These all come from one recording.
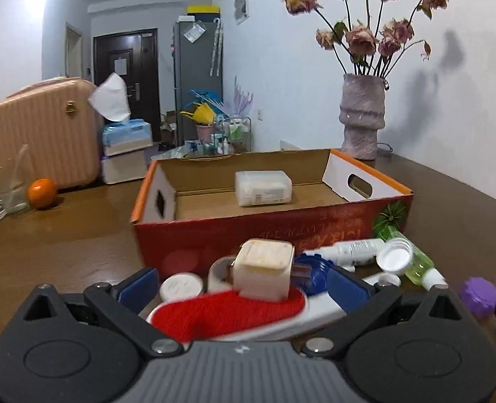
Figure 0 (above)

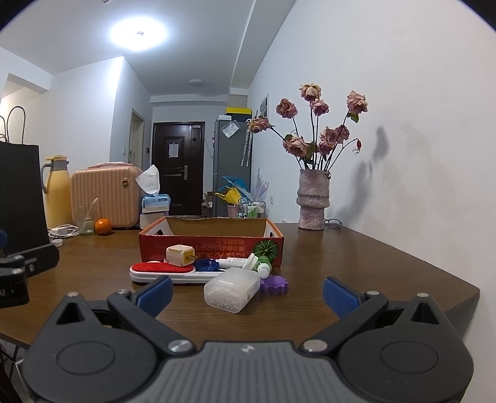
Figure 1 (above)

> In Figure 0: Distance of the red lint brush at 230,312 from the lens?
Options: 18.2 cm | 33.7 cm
18.2 cm
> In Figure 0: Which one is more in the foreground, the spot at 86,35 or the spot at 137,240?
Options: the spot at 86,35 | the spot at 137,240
the spot at 137,240
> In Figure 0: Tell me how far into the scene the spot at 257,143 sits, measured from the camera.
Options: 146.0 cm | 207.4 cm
207.4 cm
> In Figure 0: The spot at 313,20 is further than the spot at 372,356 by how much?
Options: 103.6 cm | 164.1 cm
103.6 cm
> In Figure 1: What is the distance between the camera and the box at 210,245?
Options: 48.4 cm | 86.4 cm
48.4 cm
